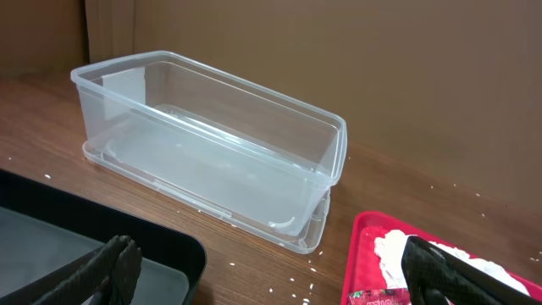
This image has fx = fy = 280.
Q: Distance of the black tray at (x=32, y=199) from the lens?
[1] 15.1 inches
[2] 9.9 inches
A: [2]
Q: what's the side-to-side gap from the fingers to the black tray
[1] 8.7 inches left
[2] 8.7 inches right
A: [1]
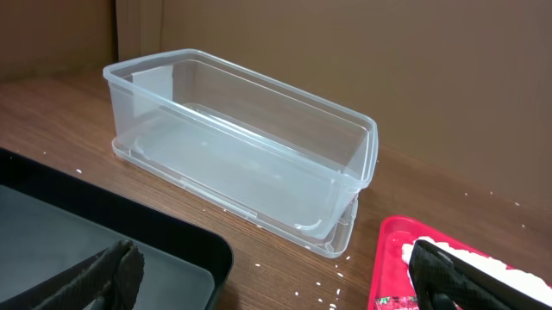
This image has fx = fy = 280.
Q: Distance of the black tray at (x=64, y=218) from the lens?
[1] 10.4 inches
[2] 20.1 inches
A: [1]
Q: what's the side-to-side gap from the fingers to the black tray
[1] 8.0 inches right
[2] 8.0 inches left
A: [2]
